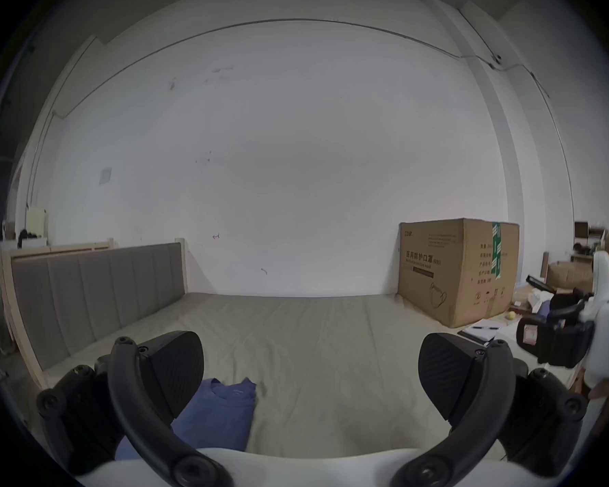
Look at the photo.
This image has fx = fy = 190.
The spot at x=348, y=301 vs the spot at x=424, y=271: is the first one farther from the camera? Reply YES or NO. YES
What's the length of the vector from the spot at x=382, y=298 to the spot at x=348, y=301 (cm)? No need to be exact. Tell me briefly. That's roughly 24 centimetres.
Calculate the distance from the spot at x=333, y=288 to the spot at x=384, y=150. In cm, please. No need to be exact. Tell me briefly. 103 centimetres or so.
Would the spot at x=382, y=298 be more than 200 centimetres from the camera in this shot? Reply YES or NO. NO
